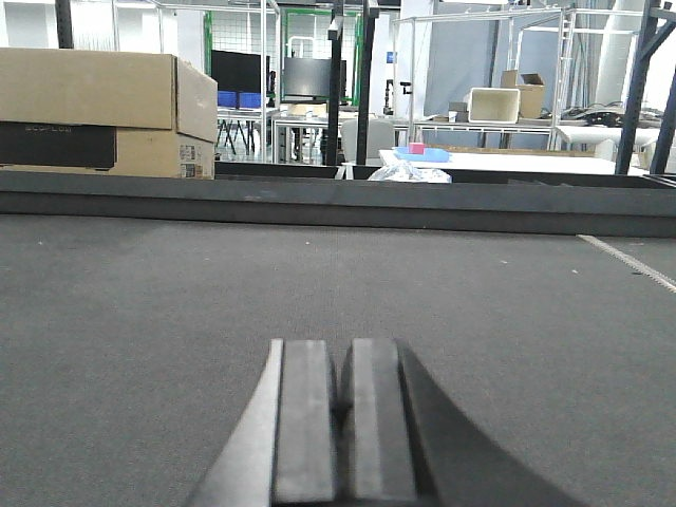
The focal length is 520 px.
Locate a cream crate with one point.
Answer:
[491, 104]

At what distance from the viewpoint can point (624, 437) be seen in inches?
14.75

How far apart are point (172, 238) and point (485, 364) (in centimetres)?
55.4

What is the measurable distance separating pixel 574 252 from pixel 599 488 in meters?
0.537

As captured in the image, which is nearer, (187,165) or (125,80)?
(125,80)

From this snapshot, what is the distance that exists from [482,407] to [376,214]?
0.584 meters

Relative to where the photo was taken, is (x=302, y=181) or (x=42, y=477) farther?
(x=302, y=181)

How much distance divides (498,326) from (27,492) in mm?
423

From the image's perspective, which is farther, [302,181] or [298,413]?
[302,181]

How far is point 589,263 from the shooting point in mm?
765

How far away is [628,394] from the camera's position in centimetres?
43.1

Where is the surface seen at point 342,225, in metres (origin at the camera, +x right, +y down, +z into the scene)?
(0.011, -0.019, 0.959)

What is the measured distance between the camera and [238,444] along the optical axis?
0.272ft

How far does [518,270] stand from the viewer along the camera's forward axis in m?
0.722

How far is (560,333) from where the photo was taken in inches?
21.08

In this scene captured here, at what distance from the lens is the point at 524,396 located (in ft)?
1.383

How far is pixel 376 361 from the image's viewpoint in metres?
0.104

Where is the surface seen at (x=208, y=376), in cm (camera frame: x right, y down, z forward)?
(-10.4, 11.5, 43.0)

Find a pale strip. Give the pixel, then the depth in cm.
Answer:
(628, 263), 77.7 cm
